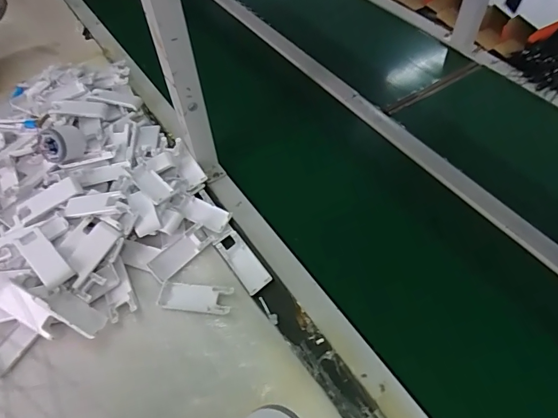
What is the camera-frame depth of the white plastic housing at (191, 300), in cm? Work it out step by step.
Opposite edges: (157, 300), (230, 308)
Physical span across the view ≈ 10.5 cm
Span in the image = √((230 − 157)² + (308 − 300)²) = 73 px
Focal length ≈ 410 px
Distance from the camera = focal length × physical span ÷ span in the image = 410 × 10.5 ÷ 73 = 59.0 cm
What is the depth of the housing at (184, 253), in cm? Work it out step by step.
Opposite edges: (153, 275), (207, 230)
Physical span across the view ≈ 10.7 cm
Span in the image = √((207 − 153)² + (275 − 230)²) = 70 px
Distance from the camera = focal length × physical span ÷ span in the image = 410 × 10.7 ÷ 70 = 62.7 cm
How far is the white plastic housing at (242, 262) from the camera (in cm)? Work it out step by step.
Opposite edges: (224, 238), (262, 288)
Physical span across the view ≈ 9.7 cm
Span in the image = √((262 − 224)² + (288 − 238)²) = 63 px
Distance from the camera = focal length × physical span ÷ span in the image = 410 × 9.7 ÷ 63 = 63.1 cm
